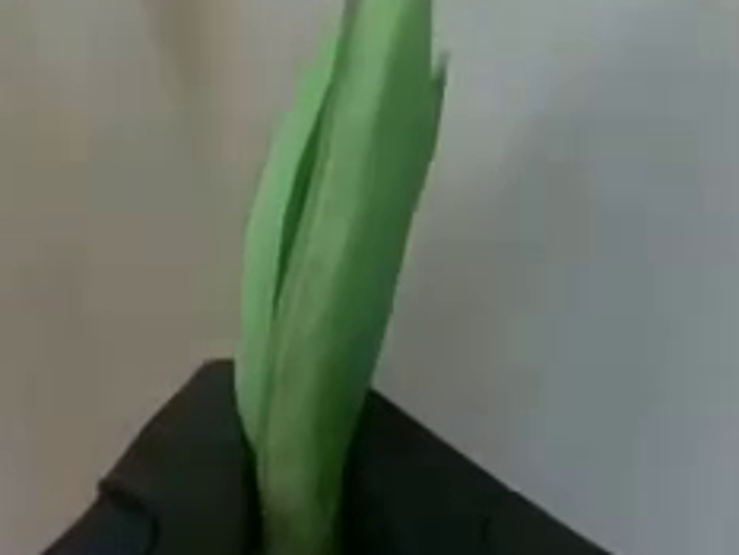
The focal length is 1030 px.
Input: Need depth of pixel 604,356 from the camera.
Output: About 6 in.
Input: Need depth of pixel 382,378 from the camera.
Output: About 5 in.
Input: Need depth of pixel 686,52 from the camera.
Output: About 5 in.
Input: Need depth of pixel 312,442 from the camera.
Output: About 3 in.
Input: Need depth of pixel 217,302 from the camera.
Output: About 5 in.
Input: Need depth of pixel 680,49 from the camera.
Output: About 5 in.
